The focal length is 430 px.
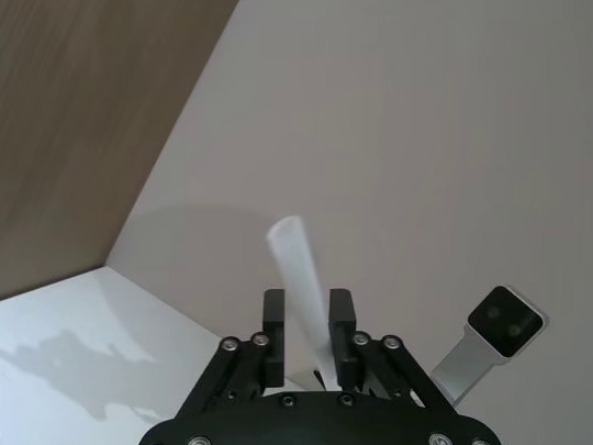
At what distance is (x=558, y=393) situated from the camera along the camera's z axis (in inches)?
27.02

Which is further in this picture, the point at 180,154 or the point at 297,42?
the point at 180,154

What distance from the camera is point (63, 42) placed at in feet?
1.374

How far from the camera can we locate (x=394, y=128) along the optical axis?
66.4 cm

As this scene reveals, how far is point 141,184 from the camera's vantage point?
74.2 cm

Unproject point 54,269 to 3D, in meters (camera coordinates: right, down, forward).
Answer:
(-0.366, 0.071, 0.645)

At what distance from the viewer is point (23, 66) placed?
0.394 m

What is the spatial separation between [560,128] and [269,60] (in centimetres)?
44.6

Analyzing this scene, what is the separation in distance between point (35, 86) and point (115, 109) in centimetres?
14.3

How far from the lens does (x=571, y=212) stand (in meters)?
0.640

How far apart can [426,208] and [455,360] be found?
1.184ft

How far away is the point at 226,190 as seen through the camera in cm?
73.0

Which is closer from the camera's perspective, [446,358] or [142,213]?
[446,358]

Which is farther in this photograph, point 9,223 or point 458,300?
point 458,300

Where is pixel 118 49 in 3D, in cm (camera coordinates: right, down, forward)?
(-20.9, -20.2, 49.7)

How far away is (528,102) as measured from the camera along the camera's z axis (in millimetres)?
625

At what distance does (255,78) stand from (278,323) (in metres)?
0.594
